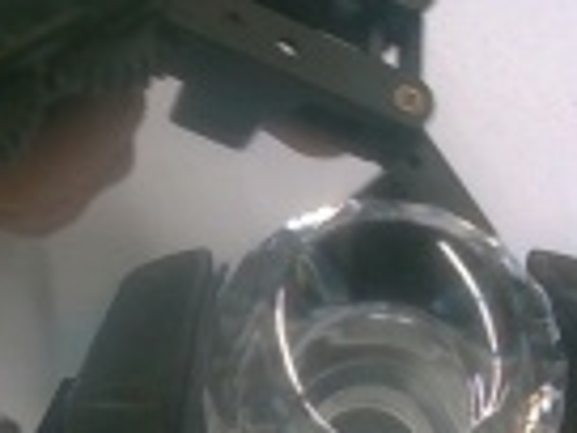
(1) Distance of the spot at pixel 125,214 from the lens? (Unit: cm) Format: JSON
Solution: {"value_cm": 29.2}
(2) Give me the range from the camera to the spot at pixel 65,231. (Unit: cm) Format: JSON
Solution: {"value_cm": 28.7}
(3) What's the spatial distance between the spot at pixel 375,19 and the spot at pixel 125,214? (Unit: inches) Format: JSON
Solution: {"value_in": 5.5}
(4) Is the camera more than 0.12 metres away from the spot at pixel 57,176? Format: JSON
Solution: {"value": true}
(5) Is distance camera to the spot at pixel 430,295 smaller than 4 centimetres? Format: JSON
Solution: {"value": false}
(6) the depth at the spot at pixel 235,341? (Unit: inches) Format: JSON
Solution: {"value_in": 3.6}
